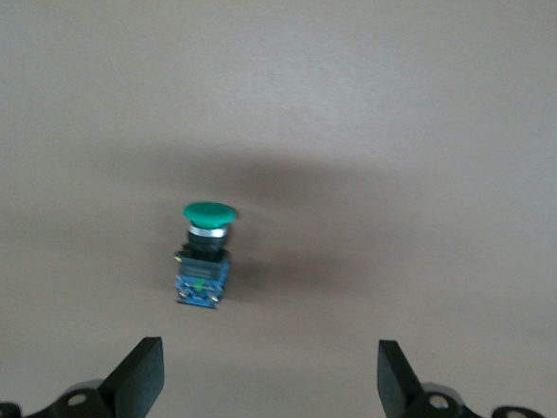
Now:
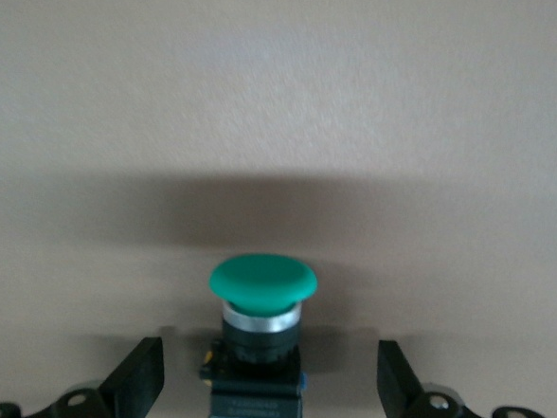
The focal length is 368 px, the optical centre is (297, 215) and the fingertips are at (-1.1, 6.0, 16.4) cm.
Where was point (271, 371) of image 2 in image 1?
[208, 256]
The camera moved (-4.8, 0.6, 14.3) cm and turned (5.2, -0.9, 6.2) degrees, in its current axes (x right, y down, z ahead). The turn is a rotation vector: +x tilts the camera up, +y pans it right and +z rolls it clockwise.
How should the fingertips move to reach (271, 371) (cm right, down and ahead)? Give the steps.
Same point in image 1: (208, 256)
Lens distortion: small
With the camera's turn undone = (208, 256) rotated by (-5.2, 0.9, -6.2) degrees = (220, 299)
Shift in y = 299 − 371 = -72 px
Pixels from centre = 299 − 215 = 84 px
Depth = (focal length × move down − pixels from centre × move ahead) / shift = (368 × 0.6 − 84 × 14.3) / (-72) = (220.8 − 1201.2) / (-72) = -980.4 / (-72) = 13.6 cm
Right of the camera = (x − centre x) × depth / focal length = (271 − 297) × 13.6 / 368 = -1.0 cm
Down from the camera = (y − centre y) × depth / focal length = (371 − 215) × 13.6 / 368 = 5.8 cm
From the fingertips = (right, down, depth) − fingertips = (-1.0, 5.8, 13.6) − (-1.1, 6.0, 16.4) = (0.1, -0.2, -2.8) cm
Would the fingertips close on that exact spot? maybe
